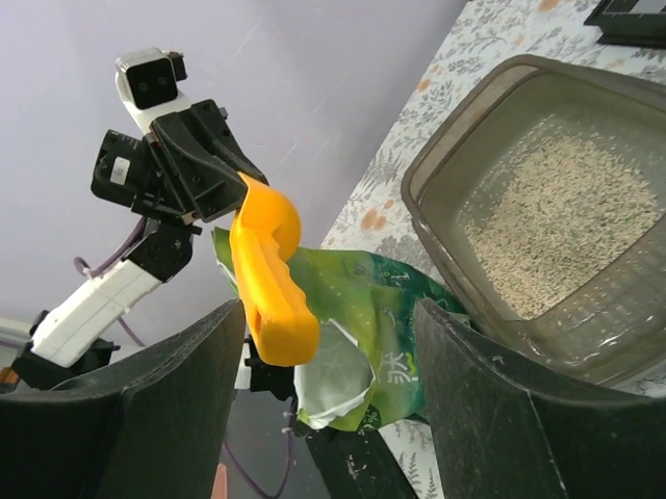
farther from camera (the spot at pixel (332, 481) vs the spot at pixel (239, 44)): the spot at pixel (239, 44)
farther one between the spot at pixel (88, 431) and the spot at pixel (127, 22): the spot at pixel (127, 22)
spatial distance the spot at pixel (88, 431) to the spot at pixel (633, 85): 0.470 m
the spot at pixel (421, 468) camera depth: 0.478 m
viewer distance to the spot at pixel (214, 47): 0.745 m
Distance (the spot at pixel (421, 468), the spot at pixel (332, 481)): 0.171 m
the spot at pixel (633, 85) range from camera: 0.366 m
